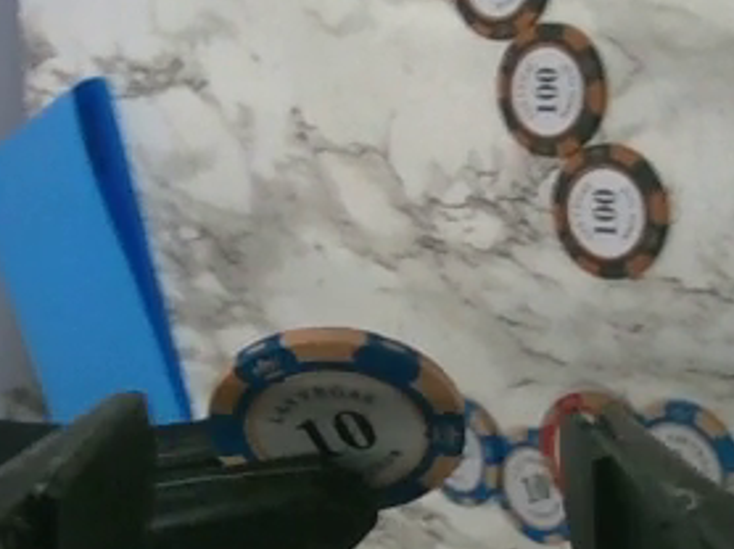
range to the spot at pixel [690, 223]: 28.3 centimetres.
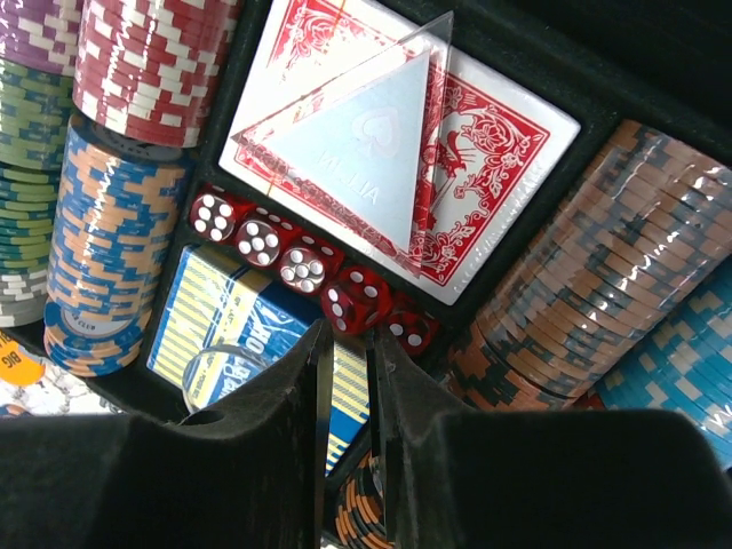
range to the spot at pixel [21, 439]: 3.3 centimetres.
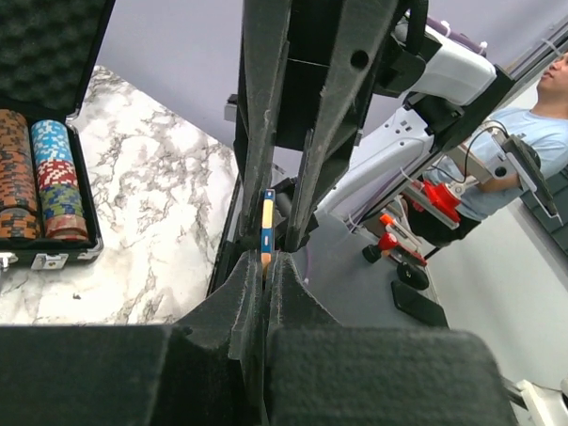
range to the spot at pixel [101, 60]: 69.2 centimetres.
